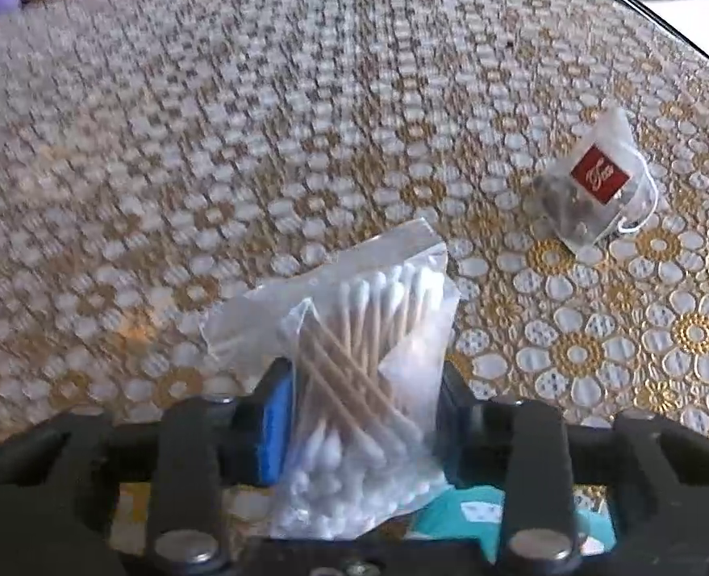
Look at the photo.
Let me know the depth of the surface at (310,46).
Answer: 36.0 centimeters.
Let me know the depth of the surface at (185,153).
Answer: 30.6 centimeters.
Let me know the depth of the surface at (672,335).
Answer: 19.9 centimeters.
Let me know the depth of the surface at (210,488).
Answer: 7.0 centimeters.
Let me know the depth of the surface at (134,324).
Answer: 23.6 centimeters.
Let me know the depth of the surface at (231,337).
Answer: 15.4 centimeters.
